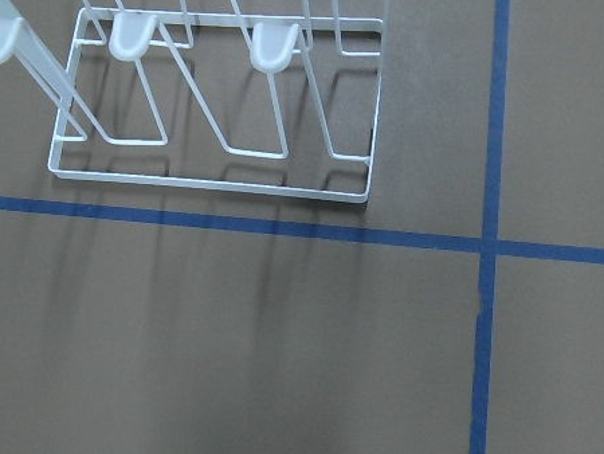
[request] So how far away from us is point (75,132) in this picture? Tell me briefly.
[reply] Roughly 45.6 centimeters.
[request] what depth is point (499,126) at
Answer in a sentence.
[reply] The depth is 43.6 centimeters.
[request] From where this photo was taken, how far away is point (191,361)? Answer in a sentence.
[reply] Point (191,361) sits about 40.6 centimeters away.
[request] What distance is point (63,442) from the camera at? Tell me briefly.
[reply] Estimated at 39.6 centimeters.
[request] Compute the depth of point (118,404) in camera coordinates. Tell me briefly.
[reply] Depth: 40.1 centimeters.
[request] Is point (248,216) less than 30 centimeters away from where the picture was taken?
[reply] No
